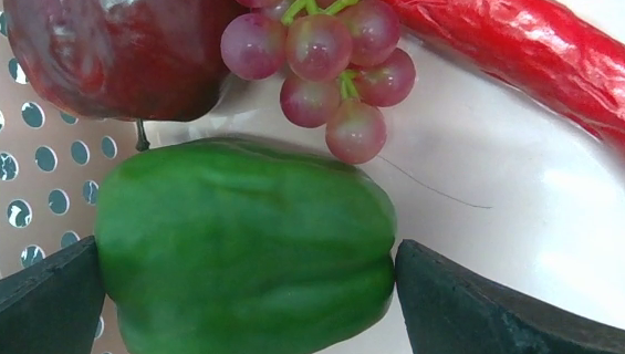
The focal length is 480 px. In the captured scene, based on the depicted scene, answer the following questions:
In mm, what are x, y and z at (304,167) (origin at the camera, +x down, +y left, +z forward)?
(-2, 2, 130)

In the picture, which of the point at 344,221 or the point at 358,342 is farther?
the point at 358,342

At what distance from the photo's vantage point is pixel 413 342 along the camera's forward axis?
13.7cm

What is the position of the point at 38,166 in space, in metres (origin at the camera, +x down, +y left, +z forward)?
(-0.004, 0.089, 0.145)

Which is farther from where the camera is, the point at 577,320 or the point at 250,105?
the point at 250,105

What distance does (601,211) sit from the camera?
0.528 feet

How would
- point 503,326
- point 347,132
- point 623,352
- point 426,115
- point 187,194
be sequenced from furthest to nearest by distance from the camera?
point 426,115 > point 347,132 > point 187,194 > point 503,326 > point 623,352

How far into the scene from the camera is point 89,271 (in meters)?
0.126

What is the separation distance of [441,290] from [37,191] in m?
0.123

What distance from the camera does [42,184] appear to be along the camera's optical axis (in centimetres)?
14.5

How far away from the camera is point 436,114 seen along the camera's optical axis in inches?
6.61

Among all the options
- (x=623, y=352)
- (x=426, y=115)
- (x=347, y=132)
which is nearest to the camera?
(x=623, y=352)

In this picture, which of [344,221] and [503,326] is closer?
[503,326]

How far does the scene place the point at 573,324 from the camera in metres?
0.088

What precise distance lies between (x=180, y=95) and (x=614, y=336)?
0.114 meters

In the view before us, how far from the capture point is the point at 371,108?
0.149 m

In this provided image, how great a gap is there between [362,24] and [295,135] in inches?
2.21

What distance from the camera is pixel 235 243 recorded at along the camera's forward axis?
0.119 meters

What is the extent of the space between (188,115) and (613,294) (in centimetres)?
14.8

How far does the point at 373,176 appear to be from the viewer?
177 mm

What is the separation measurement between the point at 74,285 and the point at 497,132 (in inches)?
5.41

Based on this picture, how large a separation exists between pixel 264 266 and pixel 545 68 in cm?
9.2

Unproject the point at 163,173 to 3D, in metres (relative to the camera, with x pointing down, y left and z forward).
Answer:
(-0.001, 0.040, 0.123)
